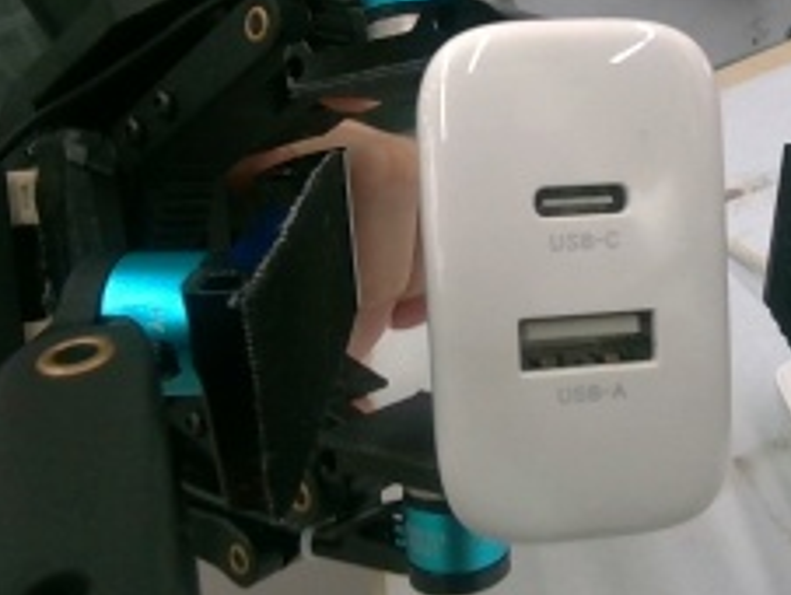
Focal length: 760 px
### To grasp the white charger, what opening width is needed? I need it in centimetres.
~2.8 cm.

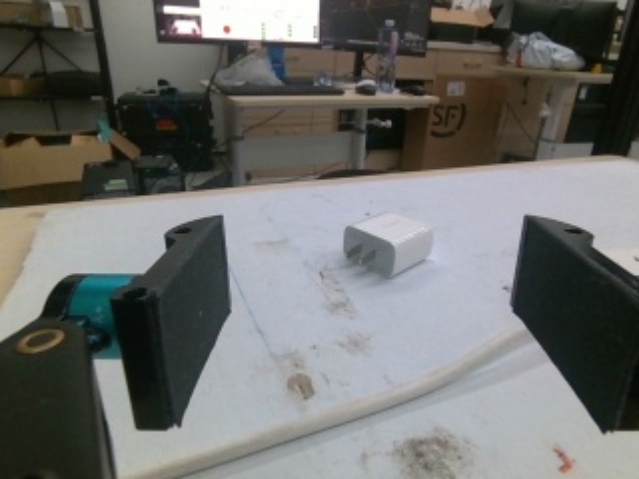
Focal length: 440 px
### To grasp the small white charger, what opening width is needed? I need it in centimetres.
~6.3 cm.

